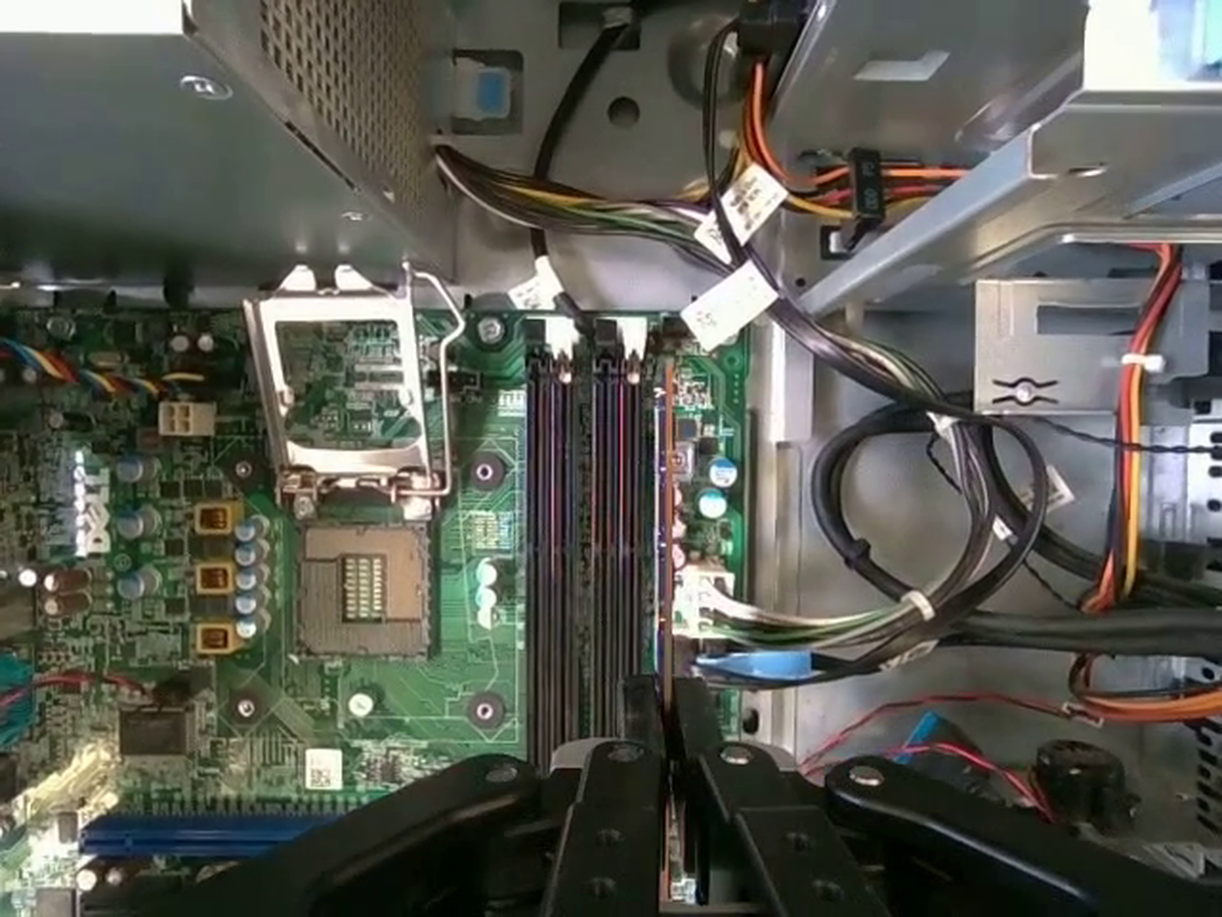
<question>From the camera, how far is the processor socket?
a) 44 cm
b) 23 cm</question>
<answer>b) 23 cm</answer>
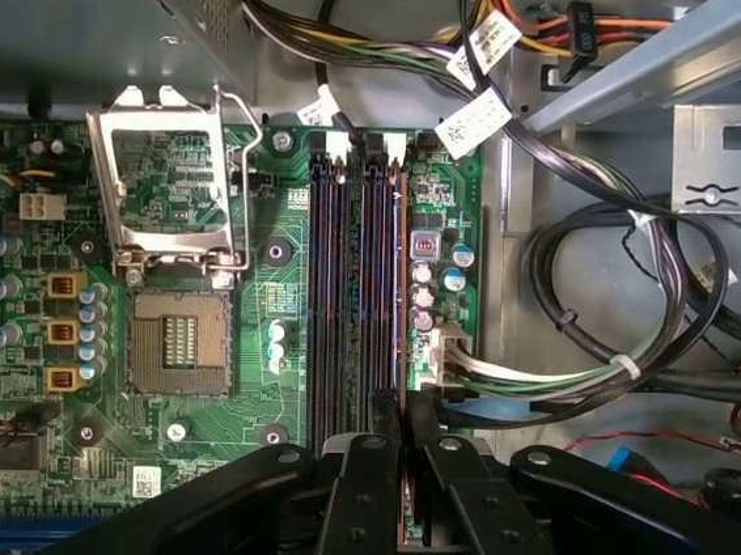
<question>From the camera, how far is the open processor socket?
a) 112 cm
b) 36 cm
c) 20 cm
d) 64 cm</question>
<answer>c) 20 cm</answer>
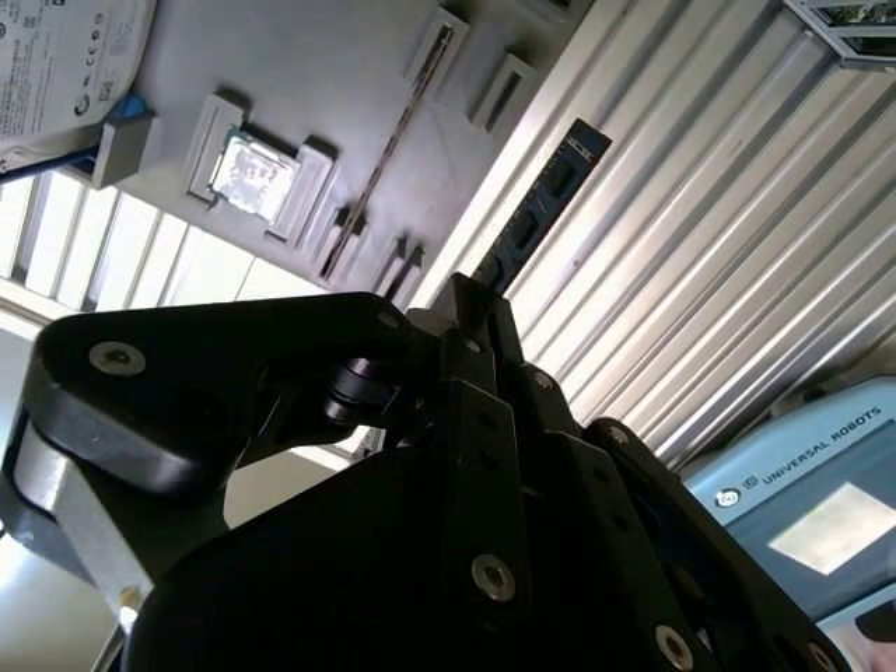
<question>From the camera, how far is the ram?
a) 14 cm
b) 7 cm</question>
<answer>a) 14 cm</answer>
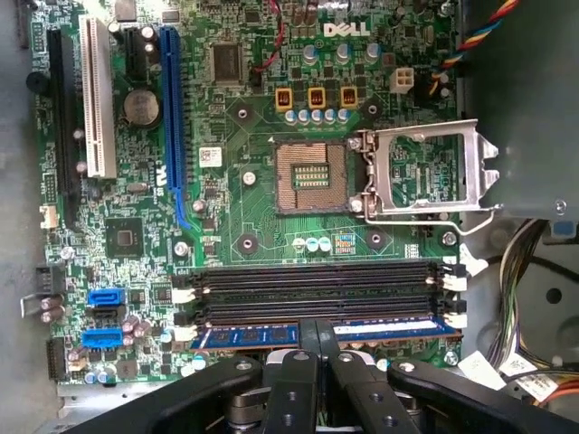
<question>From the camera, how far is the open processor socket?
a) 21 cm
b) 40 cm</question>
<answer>a) 21 cm</answer>
